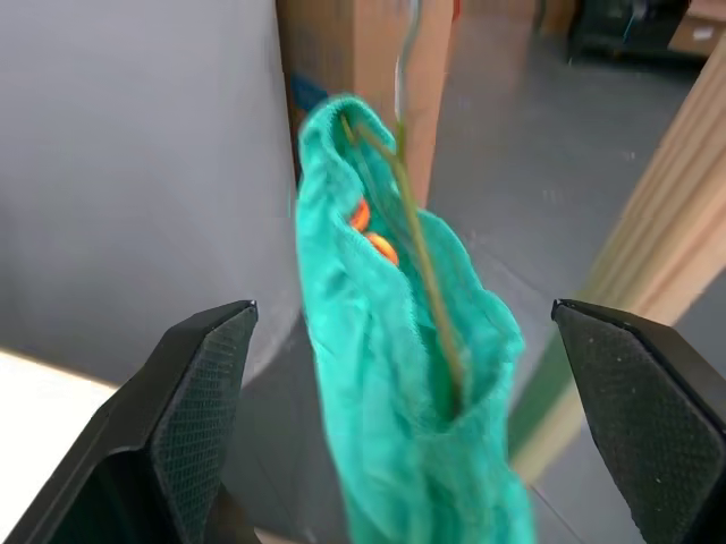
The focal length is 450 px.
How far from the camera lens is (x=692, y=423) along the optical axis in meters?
0.063

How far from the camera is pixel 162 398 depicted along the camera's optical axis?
0.065m

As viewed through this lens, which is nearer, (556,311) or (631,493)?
(631,493)

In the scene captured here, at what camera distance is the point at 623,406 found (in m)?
0.081

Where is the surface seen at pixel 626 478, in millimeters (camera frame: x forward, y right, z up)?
(79, 48, -37)

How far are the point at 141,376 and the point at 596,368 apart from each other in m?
0.086

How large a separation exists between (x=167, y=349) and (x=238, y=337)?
0.023m

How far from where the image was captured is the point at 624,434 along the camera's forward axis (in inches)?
3.18

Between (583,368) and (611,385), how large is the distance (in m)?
0.012

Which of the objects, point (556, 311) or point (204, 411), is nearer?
point (204, 411)

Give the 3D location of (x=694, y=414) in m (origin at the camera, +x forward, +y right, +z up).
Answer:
(0.063, 0.048, -0.020)

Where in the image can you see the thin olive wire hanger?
(421, 265)

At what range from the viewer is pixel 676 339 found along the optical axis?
0.252 feet

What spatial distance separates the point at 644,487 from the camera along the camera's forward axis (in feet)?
0.242

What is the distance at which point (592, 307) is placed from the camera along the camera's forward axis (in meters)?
0.097

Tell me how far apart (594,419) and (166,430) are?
3.21 inches

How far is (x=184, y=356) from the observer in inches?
2.91
